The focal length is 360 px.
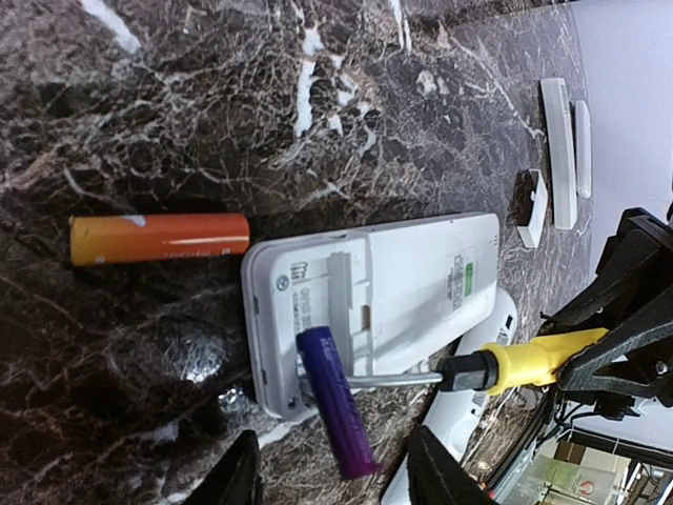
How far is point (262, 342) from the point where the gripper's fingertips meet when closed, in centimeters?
3.6

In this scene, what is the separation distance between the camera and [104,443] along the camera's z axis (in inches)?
2.89

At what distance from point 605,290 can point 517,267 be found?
0.429 feet

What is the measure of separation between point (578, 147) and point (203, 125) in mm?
489

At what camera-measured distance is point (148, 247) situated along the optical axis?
0.233 ft

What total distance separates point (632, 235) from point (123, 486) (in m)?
0.23

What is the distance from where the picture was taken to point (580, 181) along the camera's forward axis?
0.39 metres

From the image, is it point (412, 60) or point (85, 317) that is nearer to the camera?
point (85, 317)

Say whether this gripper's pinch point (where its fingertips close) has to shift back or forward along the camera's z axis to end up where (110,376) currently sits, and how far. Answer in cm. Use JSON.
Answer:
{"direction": "back", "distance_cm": 1.7}

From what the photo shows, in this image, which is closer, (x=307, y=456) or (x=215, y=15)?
(x=215, y=15)

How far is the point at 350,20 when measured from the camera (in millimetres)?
114

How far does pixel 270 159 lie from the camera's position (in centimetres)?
10.0

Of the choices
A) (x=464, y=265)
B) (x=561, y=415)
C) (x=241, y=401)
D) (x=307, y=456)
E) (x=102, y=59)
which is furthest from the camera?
(x=561, y=415)

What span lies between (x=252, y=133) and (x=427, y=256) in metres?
0.07

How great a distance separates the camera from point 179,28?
0.08m

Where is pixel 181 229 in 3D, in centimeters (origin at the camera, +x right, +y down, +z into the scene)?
(-3.2, -0.5, 7.6)

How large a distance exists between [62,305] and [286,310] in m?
0.06

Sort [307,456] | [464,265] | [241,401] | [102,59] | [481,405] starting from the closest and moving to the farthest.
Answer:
[102,59] → [241,401] → [307,456] → [464,265] → [481,405]

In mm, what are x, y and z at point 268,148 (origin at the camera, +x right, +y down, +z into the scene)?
(-17, -30, 100)

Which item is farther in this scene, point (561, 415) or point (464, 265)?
point (561, 415)

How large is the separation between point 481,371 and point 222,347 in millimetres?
82

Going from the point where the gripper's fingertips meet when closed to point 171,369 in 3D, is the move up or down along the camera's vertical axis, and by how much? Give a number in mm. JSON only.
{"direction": "up", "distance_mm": 23}

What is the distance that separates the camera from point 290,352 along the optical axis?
94 millimetres

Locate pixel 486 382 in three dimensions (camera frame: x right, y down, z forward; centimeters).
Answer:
(5.3, 4.3, 10.7)

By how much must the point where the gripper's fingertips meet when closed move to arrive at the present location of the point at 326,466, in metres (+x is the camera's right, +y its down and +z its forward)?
(-0.003, 0.033, 0.038)

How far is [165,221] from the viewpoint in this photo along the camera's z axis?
0.07 meters

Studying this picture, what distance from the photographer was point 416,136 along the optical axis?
0.477 ft
